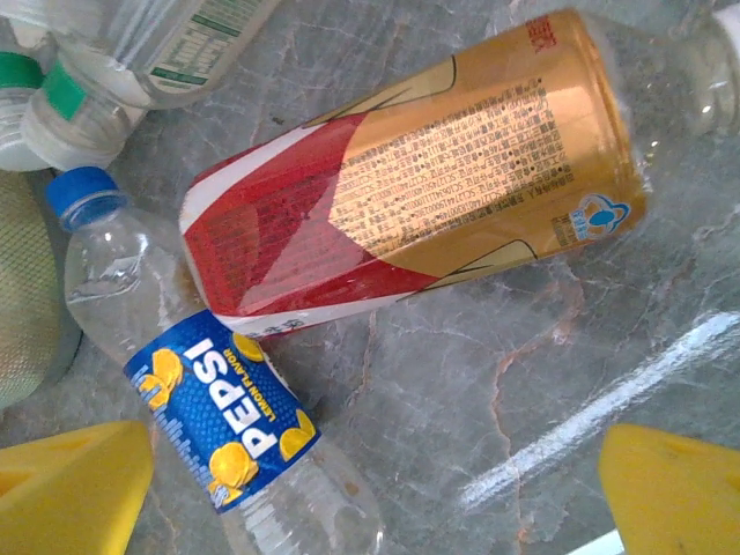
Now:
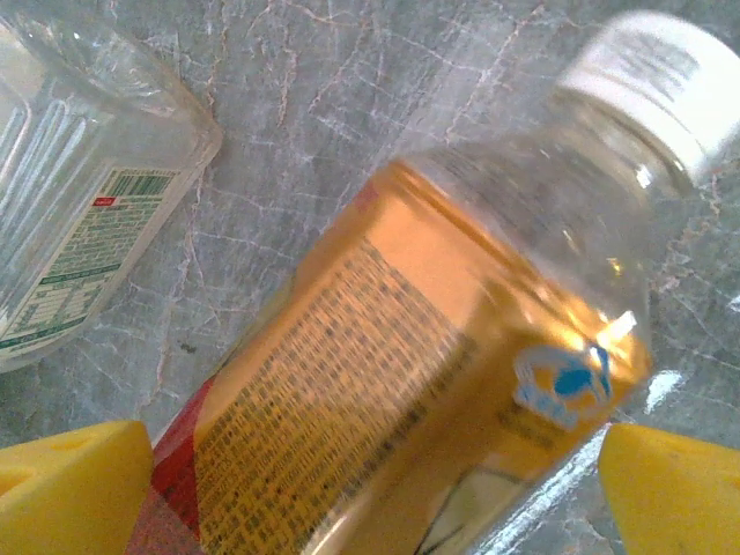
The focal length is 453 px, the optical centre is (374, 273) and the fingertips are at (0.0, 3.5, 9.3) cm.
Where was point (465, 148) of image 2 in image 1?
out of view
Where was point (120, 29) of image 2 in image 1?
out of view
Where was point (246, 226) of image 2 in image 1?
[338, 16]
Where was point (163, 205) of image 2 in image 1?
out of view
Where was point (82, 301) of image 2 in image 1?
[209, 58]
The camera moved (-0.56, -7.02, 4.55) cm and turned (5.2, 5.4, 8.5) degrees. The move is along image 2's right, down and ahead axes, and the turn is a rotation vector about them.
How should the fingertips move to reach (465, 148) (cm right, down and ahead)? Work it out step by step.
In image 1: out of view, so can't triangulate
Depth ≈ 12.4 cm
Right of the camera = (x - centre x) · depth / focal length = (465 - 374) · 12.4 / 453 = 2.5 cm
Down from the camera = (y - centre y) · depth / focal length = (148 - 273) · 12.4 / 453 = -3.4 cm
Offset = (right, down, depth) - fingertips = (2.5, -3.4, 12.4) - (0.0, 3.5, 9.3) = (2.5, -6.9, 3.1) cm
Would closing now pinch that exact spot? no
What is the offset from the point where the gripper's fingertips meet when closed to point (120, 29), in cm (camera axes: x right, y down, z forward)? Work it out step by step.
In image 1: out of view, so can't triangulate
Depth ≈ 15.1 cm
Right of the camera = (x - centre x) · depth / focal length = (120 - 374) · 15.1 / 453 = -8.5 cm
Down from the camera = (y - centre y) · depth / focal length = (29 - 273) · 15.1 / 453 = -8.1 cm
Offset = (right, down, depth) - fingertips = (-8.5, -8.1, 15.1) - (0.0, 3.5, 9.3) = (-8.5, -11.6, 5.8) cm
Would closing now pinch that exact spot? no
